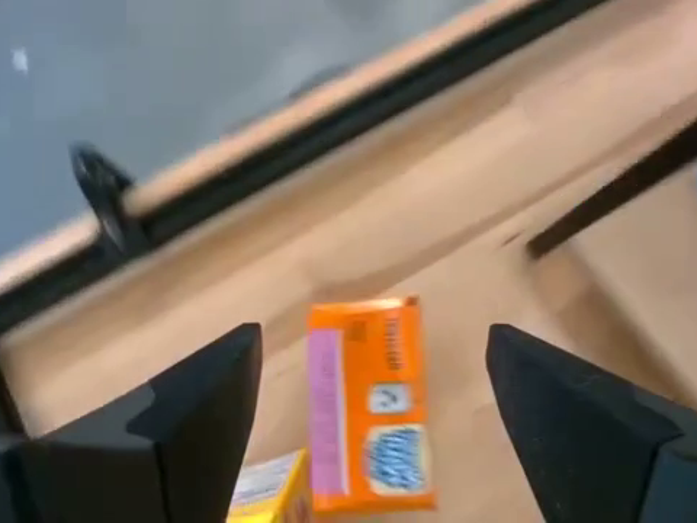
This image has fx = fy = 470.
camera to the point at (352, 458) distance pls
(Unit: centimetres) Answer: Close to 15 centimetres.
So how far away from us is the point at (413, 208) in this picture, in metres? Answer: Its depth is about 0.30 metres.
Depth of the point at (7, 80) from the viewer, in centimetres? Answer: Depth: 117 centimetres.
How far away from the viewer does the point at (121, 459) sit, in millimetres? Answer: 50 millimetres.
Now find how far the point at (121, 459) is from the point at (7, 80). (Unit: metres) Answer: Approximately 1.48 metres.
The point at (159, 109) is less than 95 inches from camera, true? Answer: yes
